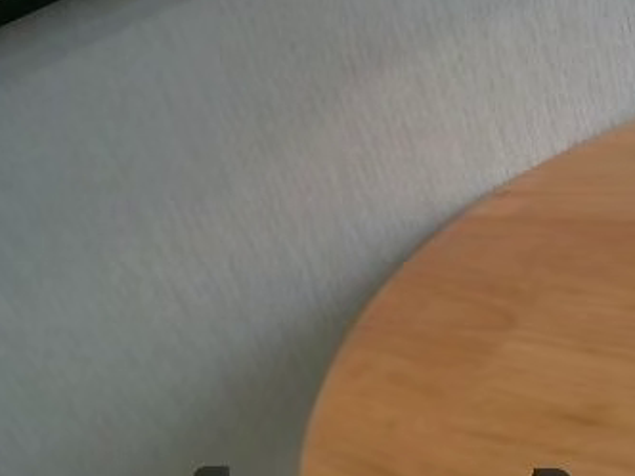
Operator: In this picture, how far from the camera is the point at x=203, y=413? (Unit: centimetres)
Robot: 54.9
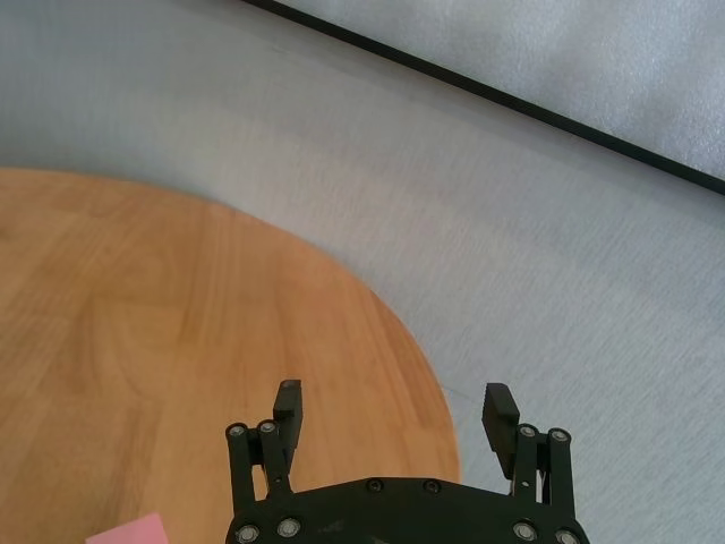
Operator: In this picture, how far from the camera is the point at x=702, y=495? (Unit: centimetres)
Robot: 57.0
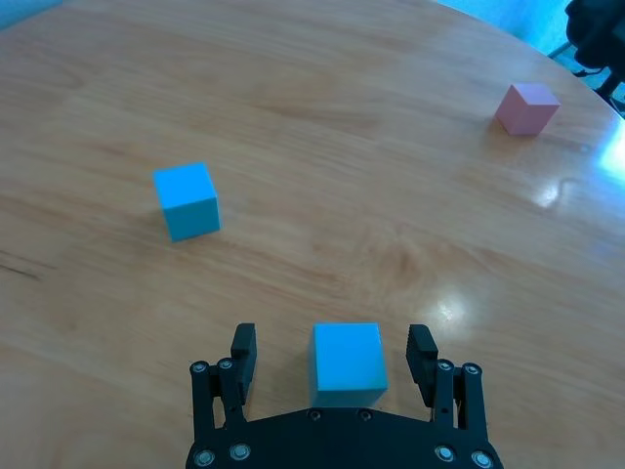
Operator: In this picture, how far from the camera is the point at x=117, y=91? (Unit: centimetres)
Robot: 31.1
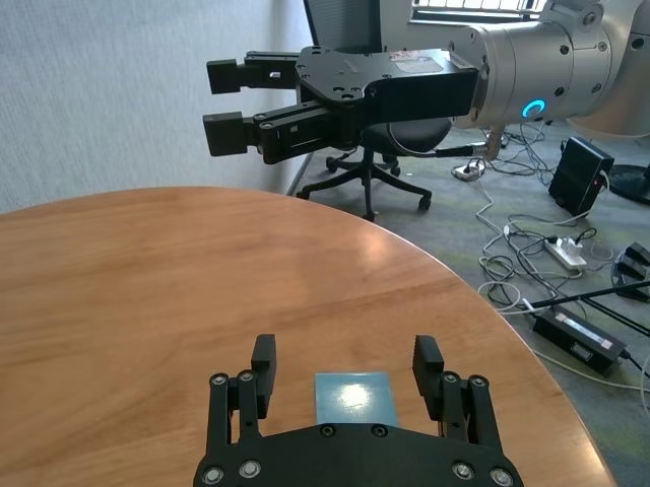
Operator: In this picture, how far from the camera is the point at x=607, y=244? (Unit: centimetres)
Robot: 167.0
